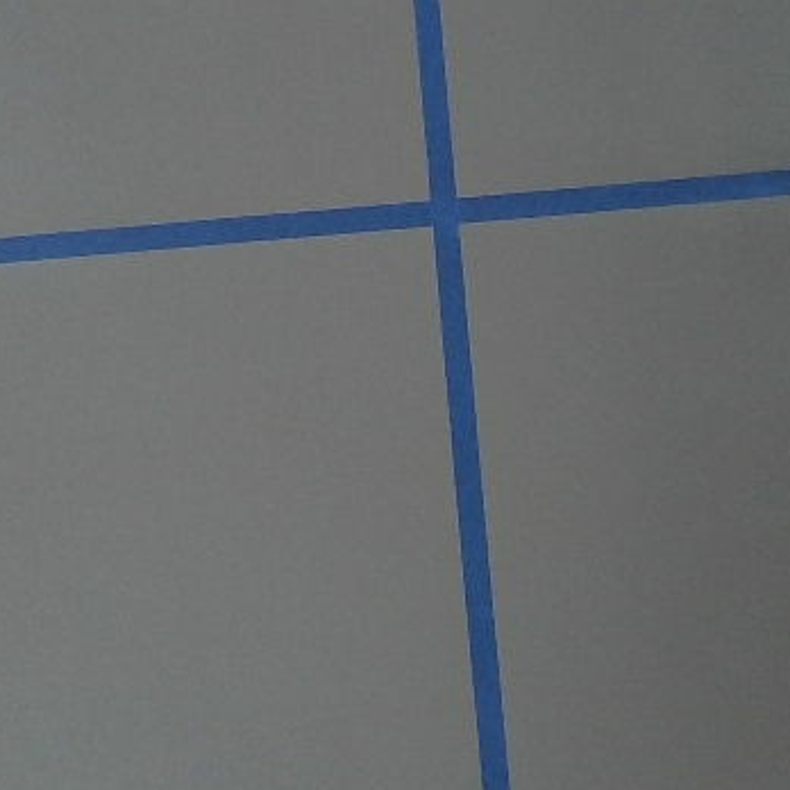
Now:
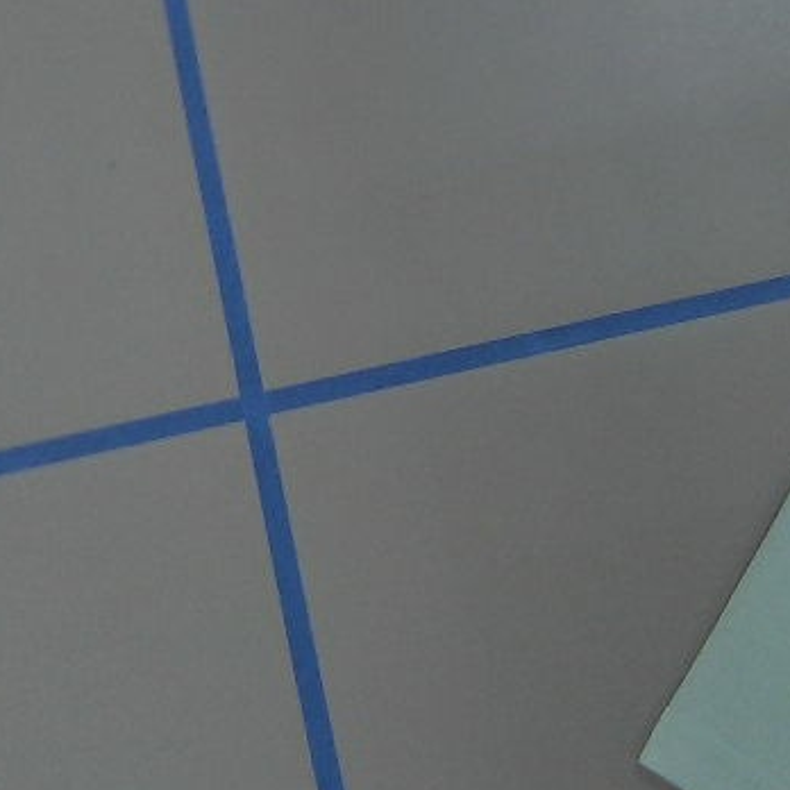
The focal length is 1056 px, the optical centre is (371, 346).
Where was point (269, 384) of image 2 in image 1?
[462, 192]
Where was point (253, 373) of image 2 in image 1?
[447, 178]
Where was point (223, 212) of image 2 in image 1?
[435, 0]
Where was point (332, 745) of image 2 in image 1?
[487, 568]
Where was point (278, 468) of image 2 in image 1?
[463, 280]
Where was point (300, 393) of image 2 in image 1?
[496, 205]
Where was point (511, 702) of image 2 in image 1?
[679, 553]
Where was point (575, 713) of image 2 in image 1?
[744, 574]
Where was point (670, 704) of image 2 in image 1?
out of view
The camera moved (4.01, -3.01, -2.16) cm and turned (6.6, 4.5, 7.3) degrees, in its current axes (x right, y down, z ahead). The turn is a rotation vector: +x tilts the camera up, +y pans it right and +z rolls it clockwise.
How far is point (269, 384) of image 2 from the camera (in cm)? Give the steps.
Same point in image 1: (462, 192)
Lens distortion: small
Corrected for the turn = (462, 192) rotated by (-6.6, -4.5, -7.3) degrees = (366, 310)
Disparity in x = 366 - 269 = 97 px
Pixels from centre = 366 - 371 = -5 px
Depth = (focal length * move right - pixels from centre * move ahead) / disparity = (1056 * 4.01 - (-5) * (-2.16)) / 97 = (4234.56 - 10.8) / 97 = 4223.76 / 97 = 43.5 cm
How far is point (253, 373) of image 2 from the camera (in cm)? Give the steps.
Same point in image 1: (447, 178)
Lens distortion: small
Corrected for the turn = (447, 178) rotated by (-6.6, -4.5, -7.3) degrees = (350, 298)
Disparity in x = 350 - 253 = 97 px
Pixels from centre = 350 - 371 = -21 px
Depth = (focal length * move right - pixels from centre * move ahead) / disparity = (1056 * 4.01 - (-21) * (-2.16)) / 97 = (4234.56 - 45.36) / 97 = 4189.2 / 97 = 43.2 cm
